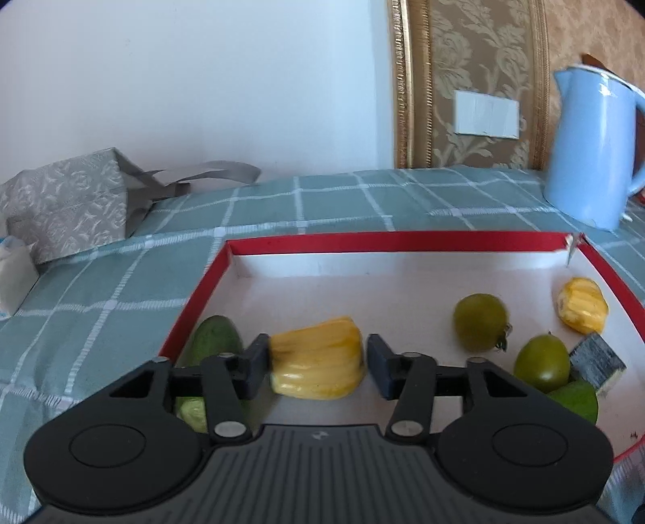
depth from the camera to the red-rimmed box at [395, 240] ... 22.4 cm
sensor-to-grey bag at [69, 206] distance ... 28.1 cm
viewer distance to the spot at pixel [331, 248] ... 23.1 cm
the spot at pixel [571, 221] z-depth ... 30.6 cm
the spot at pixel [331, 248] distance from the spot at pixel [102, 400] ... 19.0 cm
